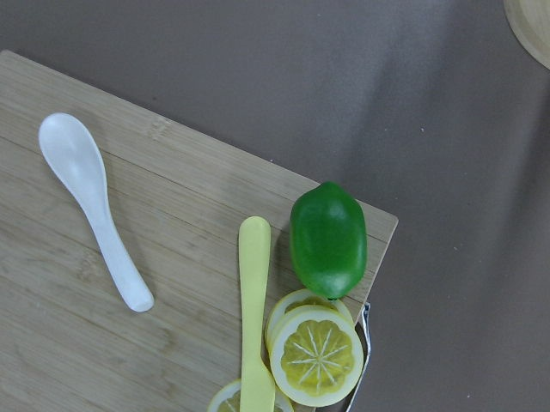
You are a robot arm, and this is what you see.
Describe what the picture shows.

A wooden board on a grey-brown surface holds a white spoon, a yellow utensil, a green fruit-like object and some lemon slices.

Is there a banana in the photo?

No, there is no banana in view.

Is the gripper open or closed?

Can't tell, it isn't clearly visible

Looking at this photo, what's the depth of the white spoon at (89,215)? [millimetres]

270 mm

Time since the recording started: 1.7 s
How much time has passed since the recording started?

1.7 s

